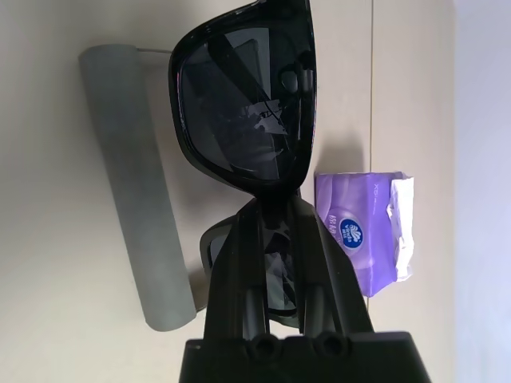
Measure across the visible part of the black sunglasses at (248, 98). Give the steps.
Real span ≈ 5.2 cm
Edges: (170, 98), (314, 98)
Apparent span = 314 − 170 = 144 px
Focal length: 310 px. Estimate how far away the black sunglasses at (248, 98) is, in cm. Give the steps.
Depth = focal length × real span / apparent span = 310 × 5.2 / 144 = 11.2 cm
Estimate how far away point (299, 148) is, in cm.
10.7
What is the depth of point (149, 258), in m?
0.175
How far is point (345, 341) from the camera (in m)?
0.062
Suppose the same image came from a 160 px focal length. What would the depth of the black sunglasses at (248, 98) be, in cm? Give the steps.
Depth = focal length × real span / apparent span = 160 × 5.2 / 144 = 5.8 cm
